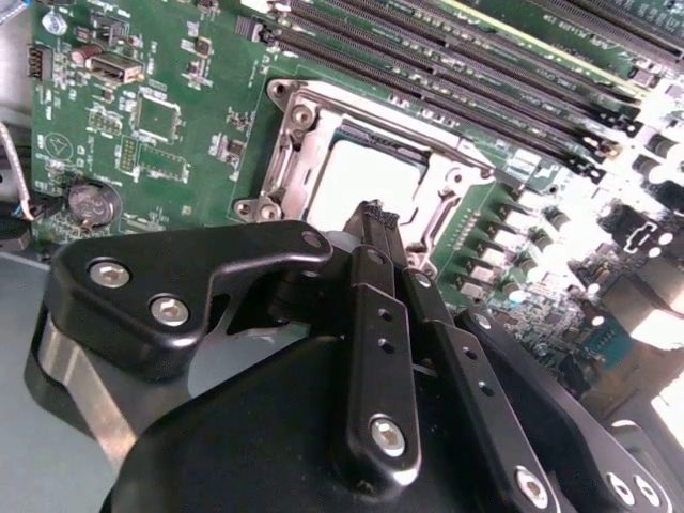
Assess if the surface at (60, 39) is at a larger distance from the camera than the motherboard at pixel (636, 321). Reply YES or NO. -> NO
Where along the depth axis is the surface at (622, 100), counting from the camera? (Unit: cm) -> ~16.0 cm
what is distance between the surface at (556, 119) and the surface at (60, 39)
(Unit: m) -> ~0.198 m
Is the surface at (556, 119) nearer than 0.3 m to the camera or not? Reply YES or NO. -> YES
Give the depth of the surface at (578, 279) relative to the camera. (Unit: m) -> ~0.210 m
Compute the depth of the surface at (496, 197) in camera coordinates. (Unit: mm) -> ~190 mm
